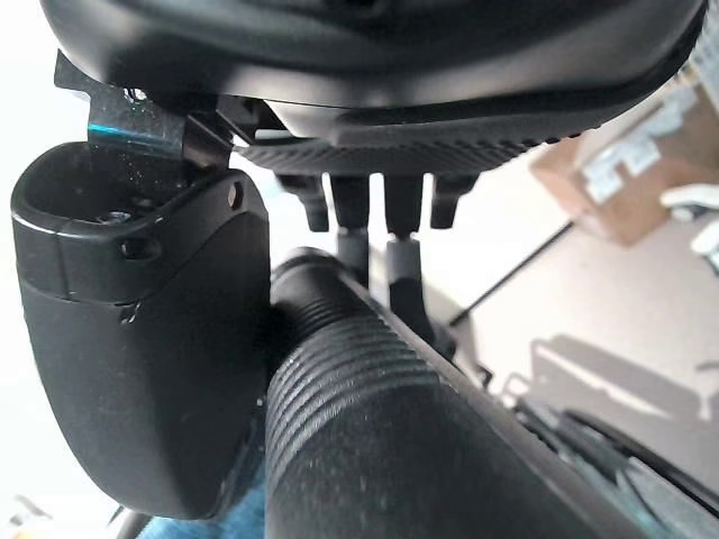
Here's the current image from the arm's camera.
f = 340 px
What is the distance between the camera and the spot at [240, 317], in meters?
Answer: approximately 0.075 m
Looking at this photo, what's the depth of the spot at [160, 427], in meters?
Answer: approximately 0.066 m
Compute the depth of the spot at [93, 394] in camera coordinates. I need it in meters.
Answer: approximately 0.063 m
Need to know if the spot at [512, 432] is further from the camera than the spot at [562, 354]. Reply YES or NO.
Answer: NO
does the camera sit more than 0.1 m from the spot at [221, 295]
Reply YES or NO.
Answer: NO
